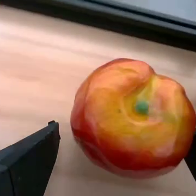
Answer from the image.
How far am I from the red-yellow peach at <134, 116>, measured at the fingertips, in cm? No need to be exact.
4

